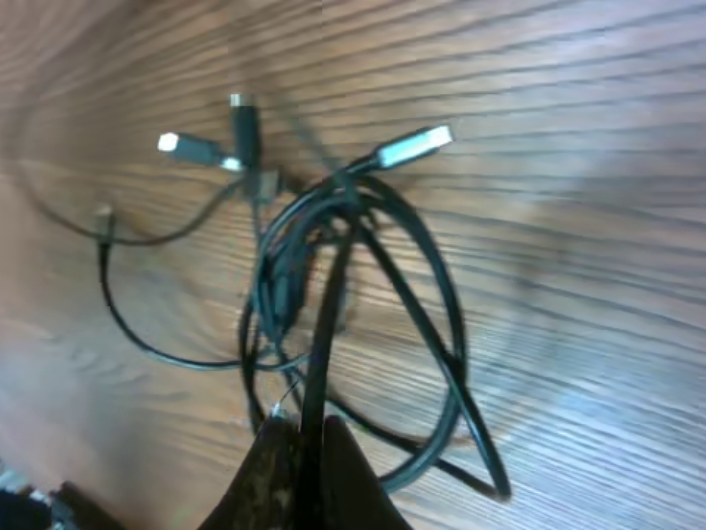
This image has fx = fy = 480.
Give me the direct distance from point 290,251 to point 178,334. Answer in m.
approx. 0.141 meters
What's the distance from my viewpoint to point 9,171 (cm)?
approx. 38.8 centimeters
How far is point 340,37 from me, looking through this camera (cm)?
approx. 20.6 centimeters
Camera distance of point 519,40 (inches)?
approx. 6.8 inches
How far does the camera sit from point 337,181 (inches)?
approx. 8.6 inches
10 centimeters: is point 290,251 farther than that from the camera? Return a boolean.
true
